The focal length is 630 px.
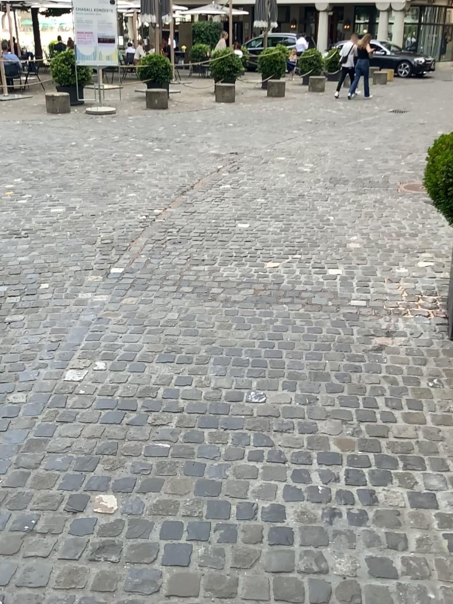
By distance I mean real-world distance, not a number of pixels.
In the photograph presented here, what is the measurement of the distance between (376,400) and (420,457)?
434 mm

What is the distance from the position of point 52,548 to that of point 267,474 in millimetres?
794

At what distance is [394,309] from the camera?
12.4ft

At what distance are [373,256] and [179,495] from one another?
2.94 m

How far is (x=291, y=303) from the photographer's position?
3.90m

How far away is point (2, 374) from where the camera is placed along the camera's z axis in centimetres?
310

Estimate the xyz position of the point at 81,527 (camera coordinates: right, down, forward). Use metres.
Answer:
(-0.47, 0.74, 2.08)

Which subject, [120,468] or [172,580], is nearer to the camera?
[172,580]

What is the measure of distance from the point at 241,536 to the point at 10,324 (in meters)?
2.19

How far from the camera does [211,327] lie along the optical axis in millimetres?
3601

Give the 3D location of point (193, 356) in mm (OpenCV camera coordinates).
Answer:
(-169, 283, 3259)

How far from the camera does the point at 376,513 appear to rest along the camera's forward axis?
213 centimetres

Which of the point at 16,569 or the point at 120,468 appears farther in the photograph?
the point at 120,468

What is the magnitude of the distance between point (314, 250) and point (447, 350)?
5.78 feet

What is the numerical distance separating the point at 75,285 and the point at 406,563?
2946 mm

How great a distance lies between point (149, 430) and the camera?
2.63m

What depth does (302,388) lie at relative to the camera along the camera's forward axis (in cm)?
293

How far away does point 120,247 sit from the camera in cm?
499

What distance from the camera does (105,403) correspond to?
2825 millimetres

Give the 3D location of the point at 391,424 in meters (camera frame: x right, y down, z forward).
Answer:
(0.69, 0.51, 2.64)
